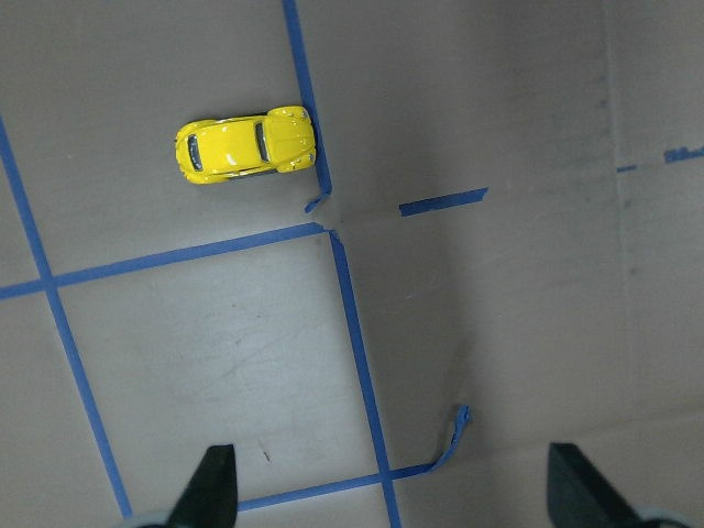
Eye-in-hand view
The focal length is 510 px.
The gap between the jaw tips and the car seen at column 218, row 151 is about 28.2 cm.
